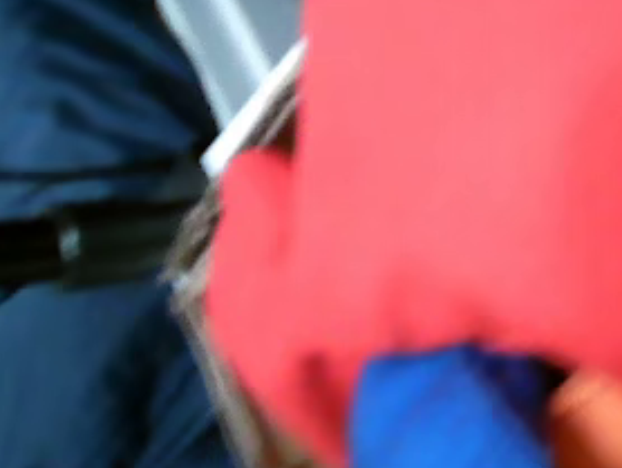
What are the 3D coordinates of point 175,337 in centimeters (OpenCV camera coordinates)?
(-6.6, 5.0, 40.9)

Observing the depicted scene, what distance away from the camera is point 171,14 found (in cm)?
64.7

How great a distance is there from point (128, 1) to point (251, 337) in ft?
1.765

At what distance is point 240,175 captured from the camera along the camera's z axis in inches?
6.64

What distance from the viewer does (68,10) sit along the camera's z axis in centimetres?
60.3

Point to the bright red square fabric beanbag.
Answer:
(600,117)

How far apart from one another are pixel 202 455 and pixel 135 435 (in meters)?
0.038

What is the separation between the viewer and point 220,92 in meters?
0.616

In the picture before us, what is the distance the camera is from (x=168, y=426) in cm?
41.0

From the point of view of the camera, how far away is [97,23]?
60.4 cm

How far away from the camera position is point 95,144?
1.767 ft

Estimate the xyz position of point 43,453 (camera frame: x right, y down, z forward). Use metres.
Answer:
(-0.133, 0.109, 0.430)

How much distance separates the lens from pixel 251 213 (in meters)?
0.162

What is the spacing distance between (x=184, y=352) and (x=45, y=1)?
33.7 centimetres
